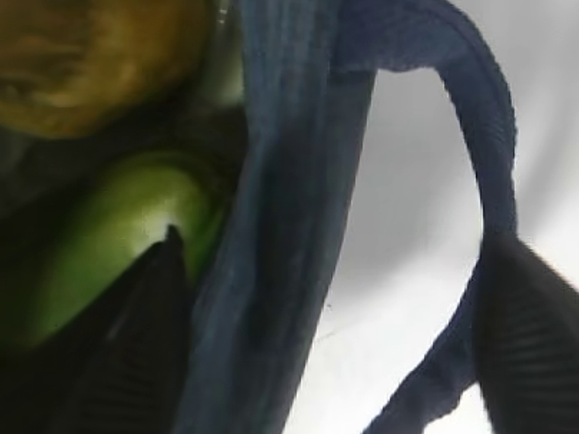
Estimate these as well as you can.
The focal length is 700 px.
Input: Estimate the camera's range to point (178, 361). [inches] Roughly is fine.
Output: 5
Input: Please tell me whether point (566, 358) or point (459, 219) is farther from the camera.
Output: point (459, 219)
Input: Distance of point (545, 17) from the lens? [inches] Roughly is fine.
Output: 11
Input: Is the camera more than 21 inches away from point (314, 421)? Return a boolean.
Output: False
Input: Estimate the camera's range to point (576, 165). [inches] Roughly is fine.
Output: 11
Input: I want to know how far point (536, 95) is from the camera. [inches] Roughly is fine.
Output: 11
Input: Measure the straight-line distance from point (576, 165) to point (314, 421). [inches] Roughly is fine.
Output: 6
Input: I'd like to know the distance between point (459, 219) and point (566, 358). [inches] Roughly is fine.
Output: 8
